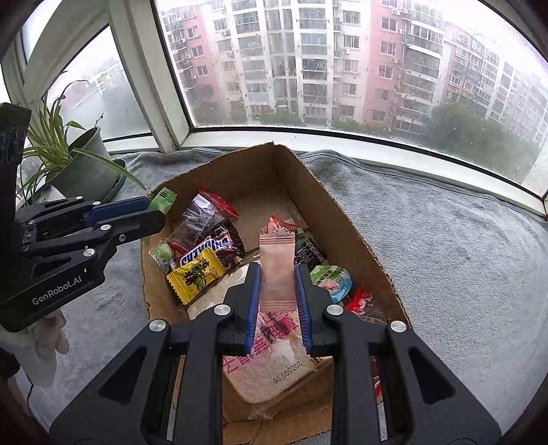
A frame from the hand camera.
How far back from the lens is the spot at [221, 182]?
Roughly 0.242 metres.
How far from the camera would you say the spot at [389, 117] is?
Roughly 0.252 metres.
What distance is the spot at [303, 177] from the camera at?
Roughly 0.210 metres.
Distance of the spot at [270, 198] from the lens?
Roughly 0.259 metres.
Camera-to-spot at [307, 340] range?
Roughly 0.069 metres.
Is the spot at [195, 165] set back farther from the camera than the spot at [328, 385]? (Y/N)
Y.
